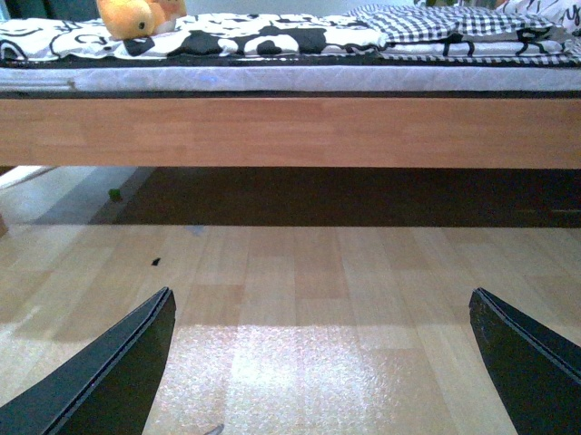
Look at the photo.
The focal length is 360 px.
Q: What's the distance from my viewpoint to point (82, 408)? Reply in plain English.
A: Approximately 6 centimetres.
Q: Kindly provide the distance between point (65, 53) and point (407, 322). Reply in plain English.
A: They're about 104 centimetres apart.
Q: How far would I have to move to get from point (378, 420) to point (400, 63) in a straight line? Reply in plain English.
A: Roughly 77 centimetres.
